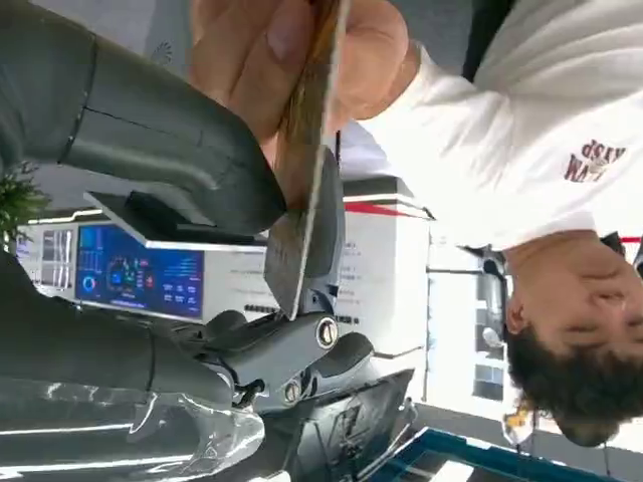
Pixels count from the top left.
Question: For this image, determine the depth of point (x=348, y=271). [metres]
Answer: Approx. 5.13 meters

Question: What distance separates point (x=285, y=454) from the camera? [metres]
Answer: Approx. 2.46 meters

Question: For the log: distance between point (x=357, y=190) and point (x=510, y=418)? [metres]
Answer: Approx. 3.91 meters

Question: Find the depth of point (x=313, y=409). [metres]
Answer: Approx. 2.49 meters

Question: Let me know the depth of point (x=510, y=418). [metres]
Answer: Approx. 1.61 meters

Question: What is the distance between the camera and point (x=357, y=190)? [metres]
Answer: Approx. 5.30 meters

